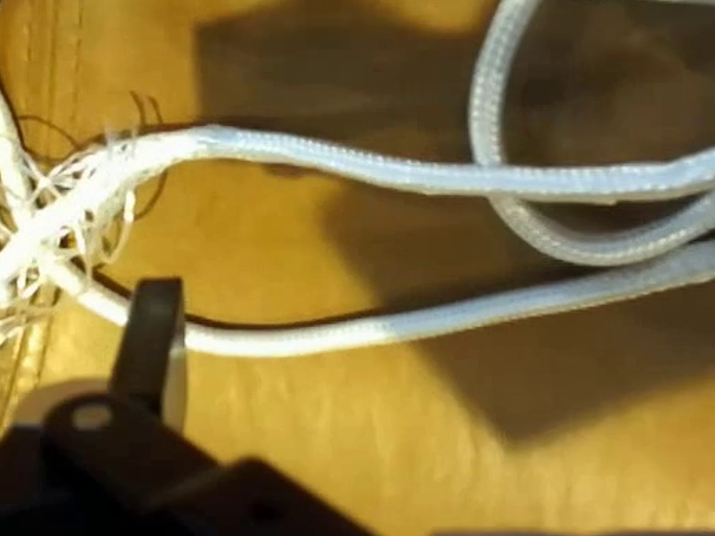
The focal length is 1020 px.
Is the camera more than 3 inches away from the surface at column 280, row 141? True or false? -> true
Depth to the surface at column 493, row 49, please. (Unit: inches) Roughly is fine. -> Looks like 7 inches.
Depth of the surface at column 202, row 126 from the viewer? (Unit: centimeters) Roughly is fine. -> Its depth is about 21 centimeters.
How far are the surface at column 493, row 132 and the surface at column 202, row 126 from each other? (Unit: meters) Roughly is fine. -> The distance is about 0.06 meters.
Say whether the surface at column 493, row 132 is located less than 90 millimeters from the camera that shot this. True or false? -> false
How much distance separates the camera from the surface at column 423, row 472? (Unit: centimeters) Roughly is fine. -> Around 25 centimeters.
